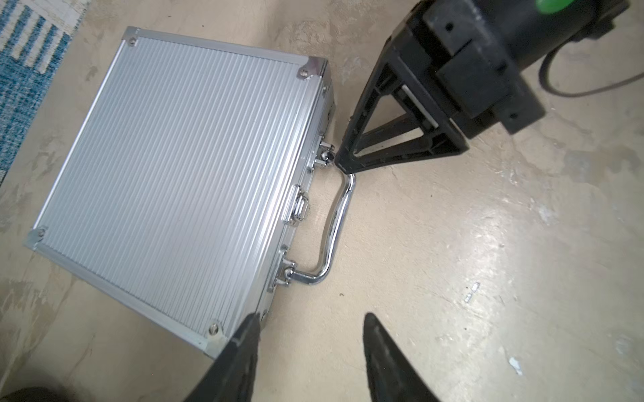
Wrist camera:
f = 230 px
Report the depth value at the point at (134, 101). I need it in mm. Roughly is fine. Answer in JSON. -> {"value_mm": 194}
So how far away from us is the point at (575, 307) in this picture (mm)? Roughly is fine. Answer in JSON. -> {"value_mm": 159}
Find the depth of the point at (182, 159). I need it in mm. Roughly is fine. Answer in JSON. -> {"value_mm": 174}
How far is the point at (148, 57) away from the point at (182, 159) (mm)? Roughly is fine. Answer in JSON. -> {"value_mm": 105}
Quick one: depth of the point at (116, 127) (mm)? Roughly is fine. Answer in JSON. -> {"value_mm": 193}
